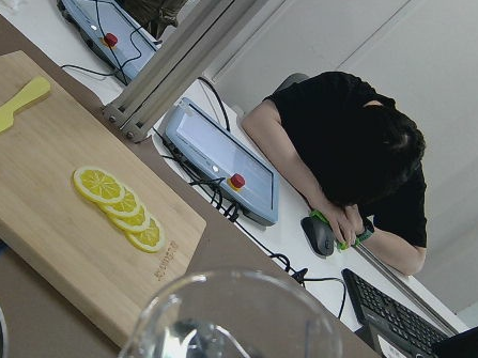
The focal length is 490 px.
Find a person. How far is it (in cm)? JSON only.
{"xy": [344, 158], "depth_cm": 124.6}
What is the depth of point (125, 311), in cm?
44.7
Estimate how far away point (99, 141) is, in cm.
60.7
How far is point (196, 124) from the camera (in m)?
1.079
